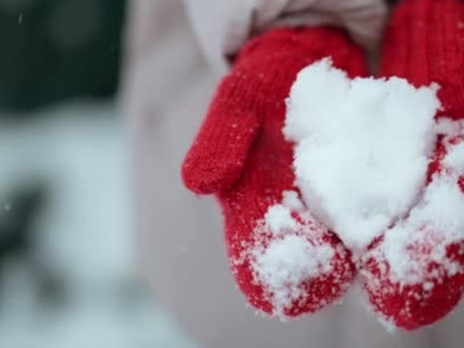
**Measured side to side, is the snowball at pixel (x=358, y=148) larger than 17 centimeters? Yes or no?**
no

**What's the distance from my viewpoint to the pair of red mittens at pixel (x=268, y=180)?**
~91 centimeters

